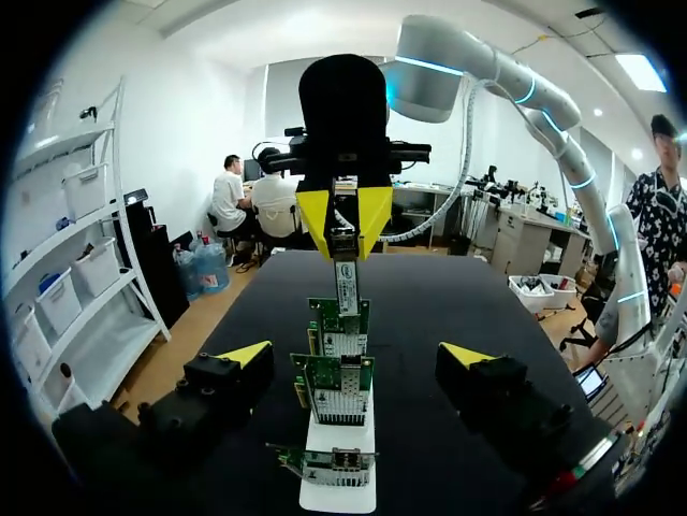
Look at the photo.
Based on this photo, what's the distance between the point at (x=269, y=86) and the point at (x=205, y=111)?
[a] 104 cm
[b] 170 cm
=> a
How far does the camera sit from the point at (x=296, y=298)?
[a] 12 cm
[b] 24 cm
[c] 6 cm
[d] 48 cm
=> d
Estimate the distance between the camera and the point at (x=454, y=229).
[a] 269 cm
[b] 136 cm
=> a
